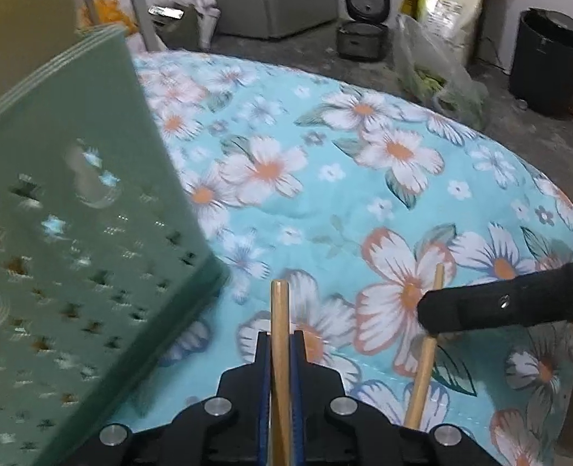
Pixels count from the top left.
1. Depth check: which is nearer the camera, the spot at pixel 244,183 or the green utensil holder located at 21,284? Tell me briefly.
The green utensil holder located at 21,284, it seems.
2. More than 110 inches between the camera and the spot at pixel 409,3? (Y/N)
N.
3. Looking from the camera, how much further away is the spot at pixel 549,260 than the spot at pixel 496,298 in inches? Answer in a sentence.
The spot at pixel 549,260 is 2.5 inches farther back.
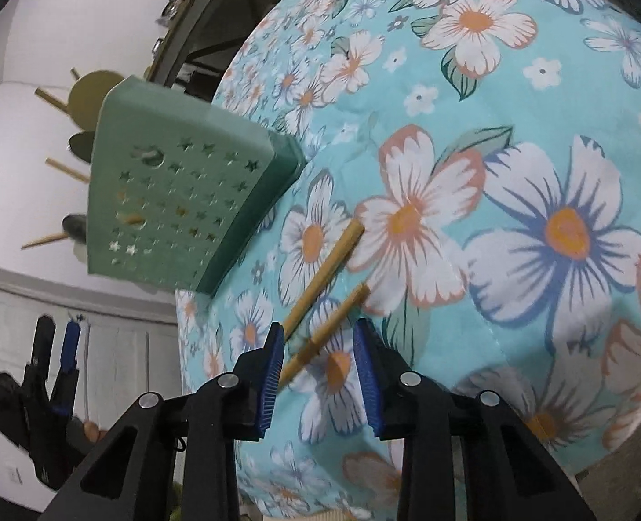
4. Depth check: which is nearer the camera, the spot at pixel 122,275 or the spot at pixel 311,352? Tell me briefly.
The spot at pixel 311,352, it seems.
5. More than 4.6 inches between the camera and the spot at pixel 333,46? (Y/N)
Y.
